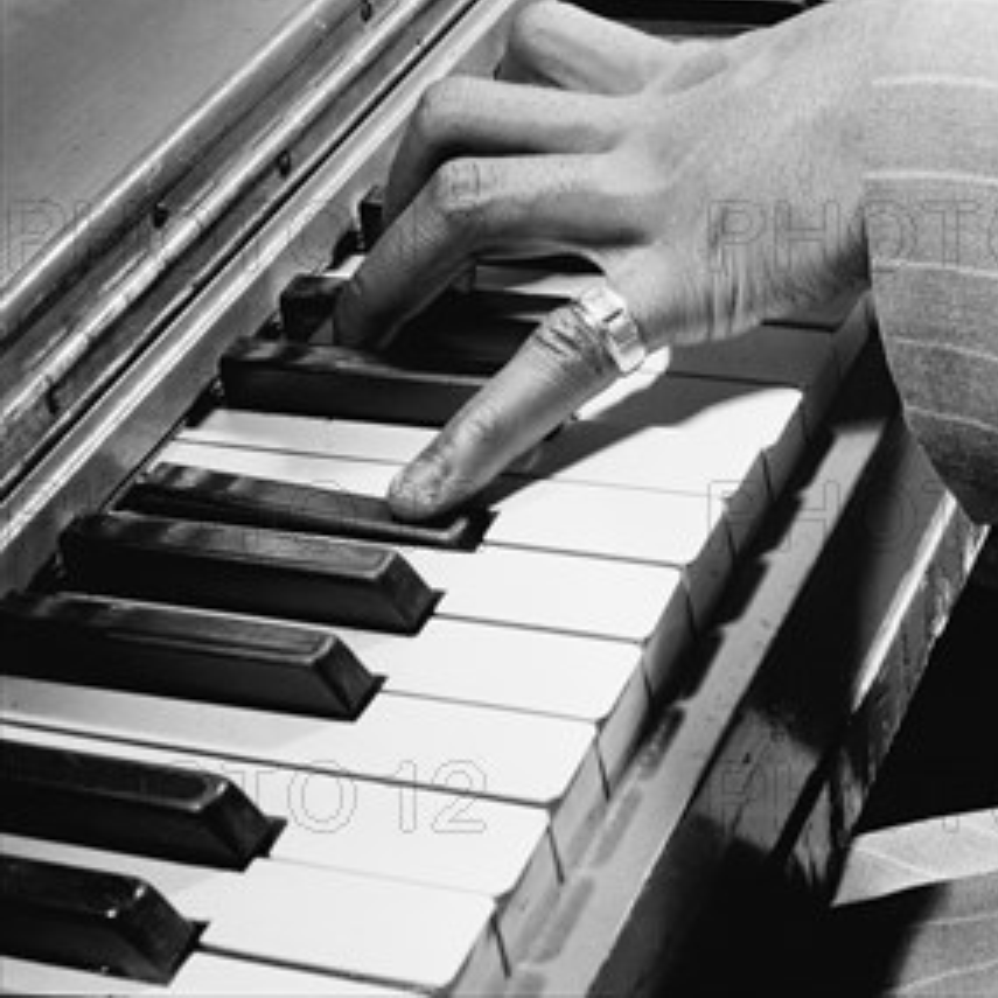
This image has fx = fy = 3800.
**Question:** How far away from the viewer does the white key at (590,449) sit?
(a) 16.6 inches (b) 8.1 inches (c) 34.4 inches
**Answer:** c

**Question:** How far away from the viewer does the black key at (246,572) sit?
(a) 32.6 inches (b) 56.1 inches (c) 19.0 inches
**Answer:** a

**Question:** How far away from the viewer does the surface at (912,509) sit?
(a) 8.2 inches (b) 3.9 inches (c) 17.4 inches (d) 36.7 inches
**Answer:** d

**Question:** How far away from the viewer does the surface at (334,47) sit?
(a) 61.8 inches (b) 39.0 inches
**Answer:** b

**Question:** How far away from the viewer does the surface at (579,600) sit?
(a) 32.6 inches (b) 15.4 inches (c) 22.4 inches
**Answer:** a

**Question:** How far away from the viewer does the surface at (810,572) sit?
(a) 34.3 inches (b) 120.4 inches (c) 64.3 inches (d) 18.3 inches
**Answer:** a

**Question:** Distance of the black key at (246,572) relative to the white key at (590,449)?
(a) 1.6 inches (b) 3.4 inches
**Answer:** b

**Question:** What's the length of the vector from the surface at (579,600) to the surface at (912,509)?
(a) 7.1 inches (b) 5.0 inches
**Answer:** b

